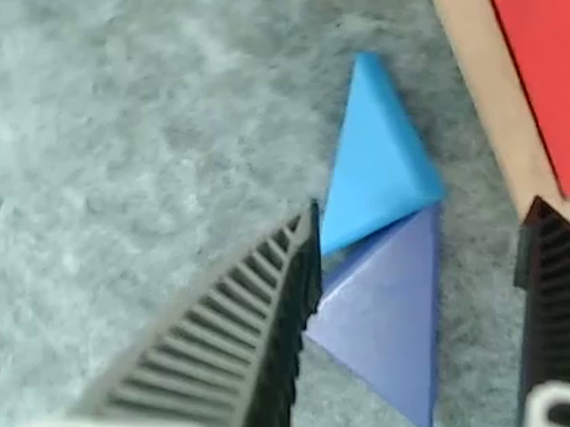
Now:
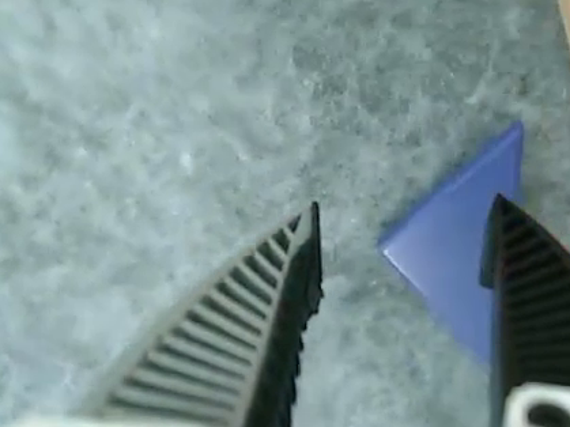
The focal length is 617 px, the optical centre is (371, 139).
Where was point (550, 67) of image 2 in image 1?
[448, 118]
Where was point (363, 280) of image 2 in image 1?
hidden
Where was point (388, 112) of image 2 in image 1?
[277, 184]
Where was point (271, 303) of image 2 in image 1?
on the gripper
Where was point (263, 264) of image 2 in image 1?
on the gripper
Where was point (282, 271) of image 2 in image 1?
on the gripper
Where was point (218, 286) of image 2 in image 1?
on the gripper
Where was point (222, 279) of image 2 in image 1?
on the gripper
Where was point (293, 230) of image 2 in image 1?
on the gripper
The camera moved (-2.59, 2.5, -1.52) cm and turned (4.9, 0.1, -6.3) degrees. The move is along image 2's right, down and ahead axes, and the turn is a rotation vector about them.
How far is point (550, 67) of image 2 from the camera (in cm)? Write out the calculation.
In image 1: (448, 118)
Lens distortion: small
Corrected for the turn = (448, 118) rotated by (-4.9, -0.1, 6.3) degrees = (446, 179)
Parallax in y = 179 - 67 = 112 px
Pixels from centre = 179 - 139 = 40 px
Depth = (focal length · move down - pixels from centre · move ahead) / parallax = (617 · 2.5 - 40 · (-1.52)) / 112 = (1542.5 - (-60.8)) / 112 = 1603.3 / 112 = 14.3 cm
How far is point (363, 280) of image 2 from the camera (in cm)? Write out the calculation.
In image 1: hidden, so can't triangulate
Estimated depth ≈ 15.6 cm
